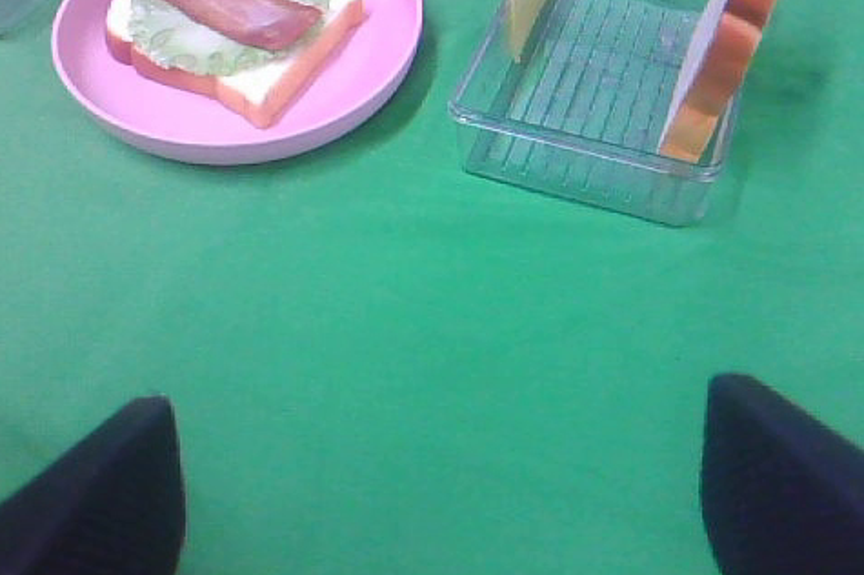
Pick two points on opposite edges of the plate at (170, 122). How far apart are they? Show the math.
Real span ≈ 20.4 cm
Edge pixels: (51, 37), (419, 37)
Apparent span = 419 - 51 = 368 px
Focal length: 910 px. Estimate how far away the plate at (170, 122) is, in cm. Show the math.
Distance = focal length · real span / apparent span = 910 · 20.4 / 368 = 50.4 cm
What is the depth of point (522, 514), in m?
0.36
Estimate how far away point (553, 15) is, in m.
0.56
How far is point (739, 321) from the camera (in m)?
0.42
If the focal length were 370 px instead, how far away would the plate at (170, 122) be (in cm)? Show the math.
Distance = focal length · real span / apparent span = 370 · 20.4 / 368 = 20.5 cm
